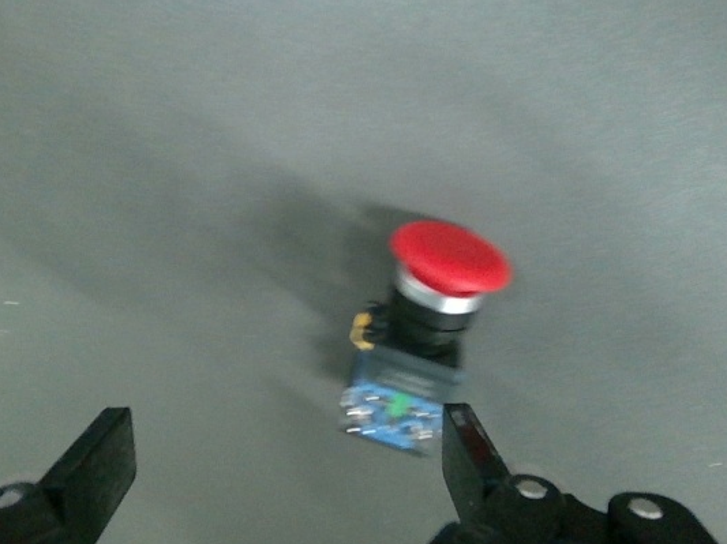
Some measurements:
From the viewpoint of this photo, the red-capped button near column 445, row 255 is 16.6cm away.
